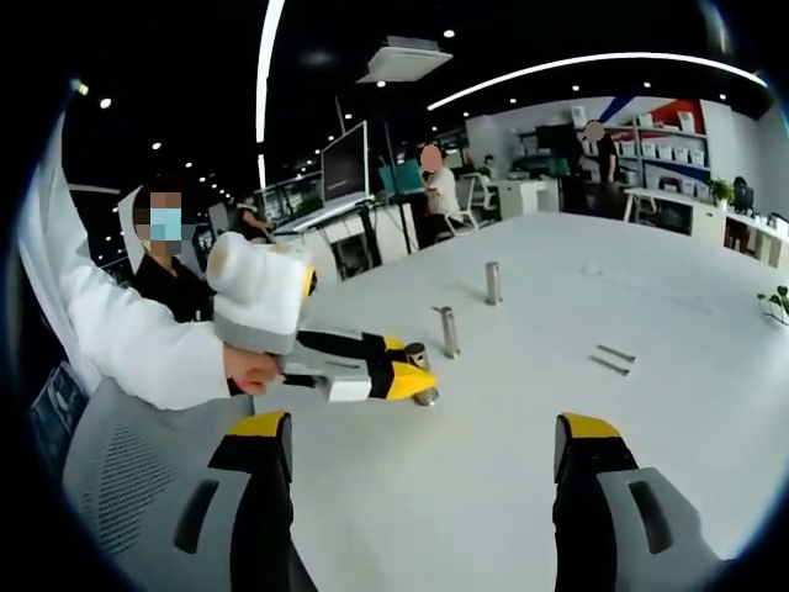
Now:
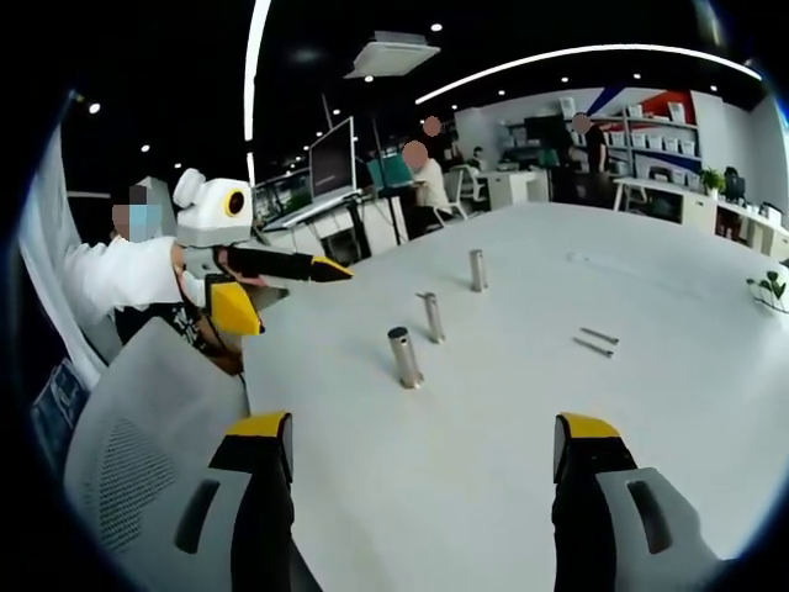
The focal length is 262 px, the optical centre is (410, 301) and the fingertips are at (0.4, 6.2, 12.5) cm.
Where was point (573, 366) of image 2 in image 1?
[588, 383]
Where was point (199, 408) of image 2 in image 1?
[202, 414]
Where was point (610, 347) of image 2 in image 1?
[627, 365]
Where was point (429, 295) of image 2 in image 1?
[446, 309]
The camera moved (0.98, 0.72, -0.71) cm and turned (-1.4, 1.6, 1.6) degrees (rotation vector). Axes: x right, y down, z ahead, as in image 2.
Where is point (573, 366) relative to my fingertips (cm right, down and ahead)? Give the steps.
In image 1: (588, 383)
Lens distortion: too large to triangulate
Depth ≈ 22.5 cm
Right of the camera ≈ 16.7 cm
Down from the camera ≈ 6.6 cm
Offset = (right, down, depth) - fingertips = (16.7, 6.6, 22.5) - (0.4, 6.2, 12.5) = (16.3, 0.4, 10.0) cm
Is that point where the fingertips would close? no
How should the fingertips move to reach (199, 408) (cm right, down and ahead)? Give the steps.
In image 1: (202, 414)
Lens distortion: too large to triangulate
Depth ≈ 20.8 cm
Right of the camera ≈ -24.3 cm
Down from the camera ≈ 12.3 cm
Offset = (right, down, depth) - fingertips = (-24.3, 12.3, 20.8) - (0.4, 6.2, 12.5) = (-24.7, 6.1, 8.3) cm
Is that point where the fingertips would close? no
